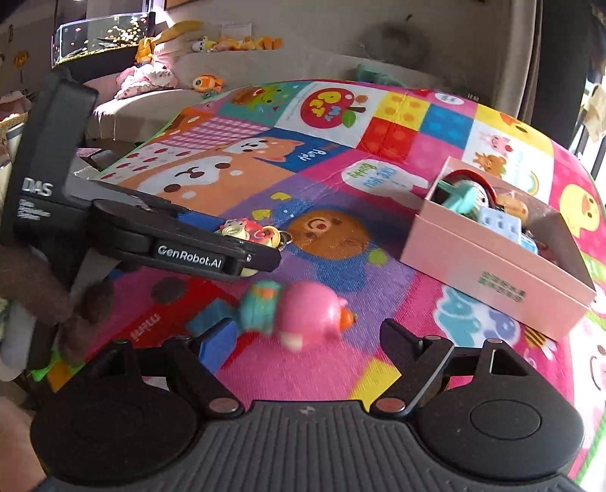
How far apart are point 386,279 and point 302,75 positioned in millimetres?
1327

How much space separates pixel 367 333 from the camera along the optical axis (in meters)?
0.190

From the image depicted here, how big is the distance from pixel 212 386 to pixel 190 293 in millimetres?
151

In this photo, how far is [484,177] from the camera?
327mm

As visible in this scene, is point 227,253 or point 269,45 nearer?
point 227,253

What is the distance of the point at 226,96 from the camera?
26.42 inches

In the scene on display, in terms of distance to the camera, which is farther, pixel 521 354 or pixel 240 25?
pixel 240 25

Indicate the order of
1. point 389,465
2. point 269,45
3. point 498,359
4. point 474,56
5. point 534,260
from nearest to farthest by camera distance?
point 389,465, point 498,359, point 534,260, point 474,56, point 269,45

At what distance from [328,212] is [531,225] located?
299 millimetres

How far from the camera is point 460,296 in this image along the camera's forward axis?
0.748 ft

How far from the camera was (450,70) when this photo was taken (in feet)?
3.267

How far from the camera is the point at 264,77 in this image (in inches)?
51.16

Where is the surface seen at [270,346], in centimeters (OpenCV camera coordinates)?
(-2.4, 5.9, 17.5)

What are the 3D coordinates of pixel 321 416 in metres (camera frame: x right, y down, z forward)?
(0.003, 0.034, 0.053)

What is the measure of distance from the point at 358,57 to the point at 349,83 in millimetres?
828

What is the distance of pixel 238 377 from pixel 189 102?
149.3 centimetres

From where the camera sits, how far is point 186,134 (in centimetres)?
57.1

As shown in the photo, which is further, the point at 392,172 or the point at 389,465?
the point at 392,172

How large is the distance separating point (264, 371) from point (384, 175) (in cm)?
35.4

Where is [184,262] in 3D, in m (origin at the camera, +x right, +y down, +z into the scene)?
(-0.059, 0.004, 0.127)

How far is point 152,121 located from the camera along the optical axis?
103.3cm

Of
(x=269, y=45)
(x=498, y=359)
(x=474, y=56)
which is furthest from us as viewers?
(x=269, y=45)

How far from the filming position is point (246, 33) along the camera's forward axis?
140.7 centimetres
